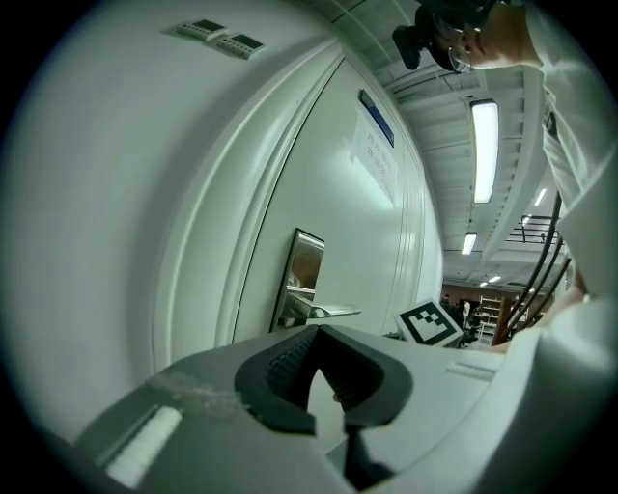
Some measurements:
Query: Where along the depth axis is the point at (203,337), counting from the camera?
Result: Roughly 0.150 m.
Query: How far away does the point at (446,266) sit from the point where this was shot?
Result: Roughly 3.067 m.
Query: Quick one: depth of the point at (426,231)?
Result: Roughly 0.957 m.
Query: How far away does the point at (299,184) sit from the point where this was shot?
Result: Roughly 0.253 m.
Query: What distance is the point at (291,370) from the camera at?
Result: Roughly 0.067 m.
